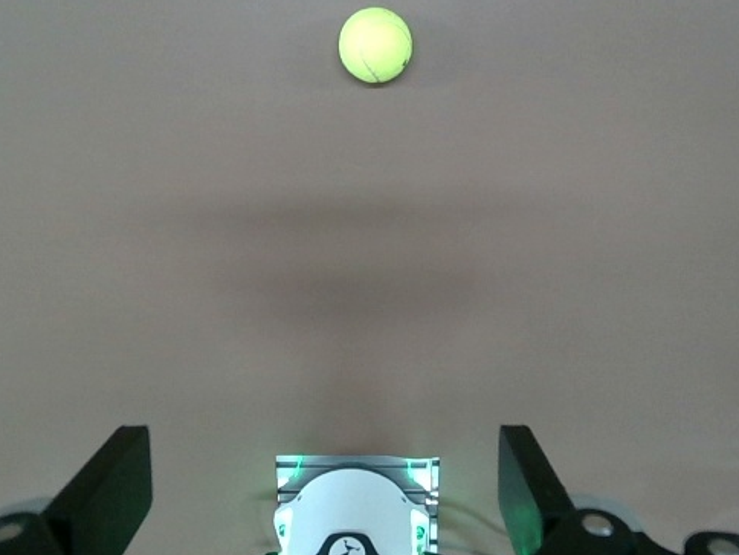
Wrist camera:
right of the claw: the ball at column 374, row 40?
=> Yes
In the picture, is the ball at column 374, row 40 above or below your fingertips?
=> Above
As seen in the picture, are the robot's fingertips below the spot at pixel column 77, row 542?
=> No
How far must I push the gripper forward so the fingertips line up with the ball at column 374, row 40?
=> 36.6 centimeters
